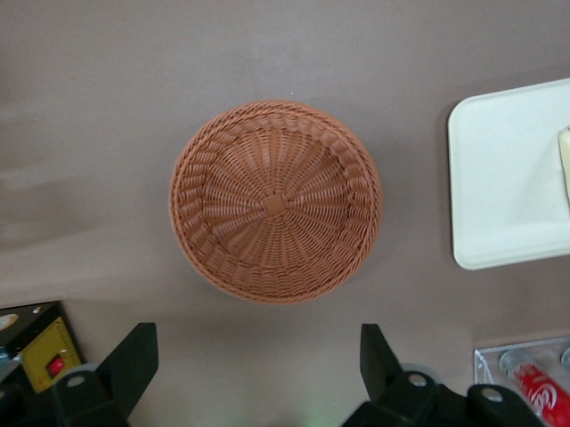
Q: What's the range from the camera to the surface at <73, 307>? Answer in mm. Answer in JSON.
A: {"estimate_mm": 591}
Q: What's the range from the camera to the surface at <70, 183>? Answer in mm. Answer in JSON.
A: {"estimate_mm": 523}
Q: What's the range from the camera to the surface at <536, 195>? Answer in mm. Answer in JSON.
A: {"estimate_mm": 521}
